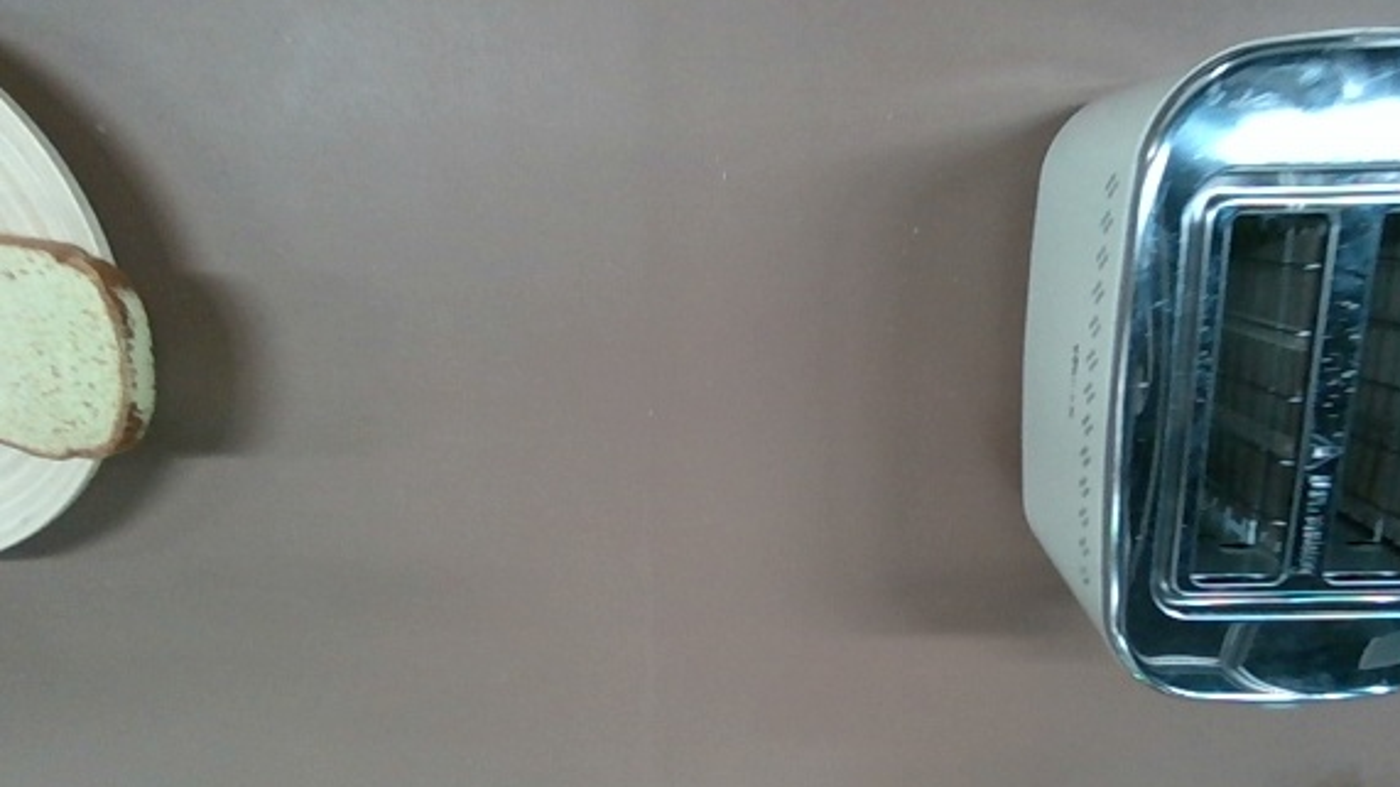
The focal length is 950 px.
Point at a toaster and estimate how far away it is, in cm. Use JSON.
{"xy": [1300, 246], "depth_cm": 35.1}
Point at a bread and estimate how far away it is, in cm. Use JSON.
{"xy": [74, 319], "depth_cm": 49.2}
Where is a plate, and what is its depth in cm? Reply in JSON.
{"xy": [40, 197], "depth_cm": 48.3}
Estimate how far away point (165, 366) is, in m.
0.535
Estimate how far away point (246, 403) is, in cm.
53.9
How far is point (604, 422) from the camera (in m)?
0.538
